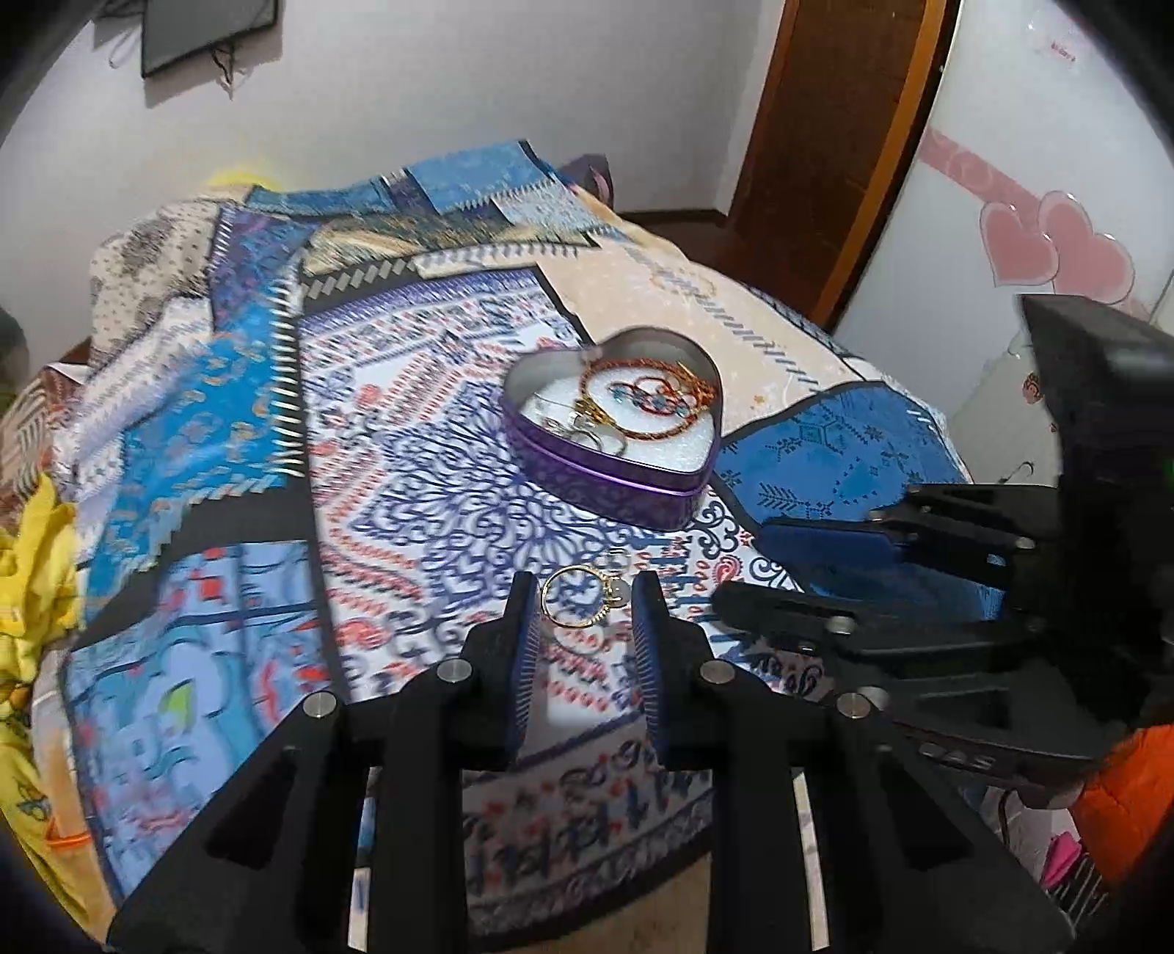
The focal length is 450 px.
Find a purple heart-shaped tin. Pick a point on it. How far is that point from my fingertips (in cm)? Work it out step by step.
Where the fingertips would meet: at (587, 591), depth: about 13.1 cm
Purple heart-shaped tin: at (624, 487), depth: about 17.0 cm
Forward = object depth - fingertip depth = 17.0 - 13.1 = 3.9 cm
Right of the fingertips: about 1.4 cm
Down from the fingertips: about -2.9 cm
Total distance = sqrt(forward^2 + right^2 + down^2) = sqrt(3.9^2 + 1.4^2 + (-2.9)^2) = 5.1 cm
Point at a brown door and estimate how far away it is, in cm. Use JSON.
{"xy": [829, 147], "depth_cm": 127.3}
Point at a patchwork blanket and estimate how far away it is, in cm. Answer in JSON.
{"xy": [412, 470], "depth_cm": 19.0}
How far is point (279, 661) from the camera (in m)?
0.104
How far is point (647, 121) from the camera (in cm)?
138.4
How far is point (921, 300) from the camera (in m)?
0.847
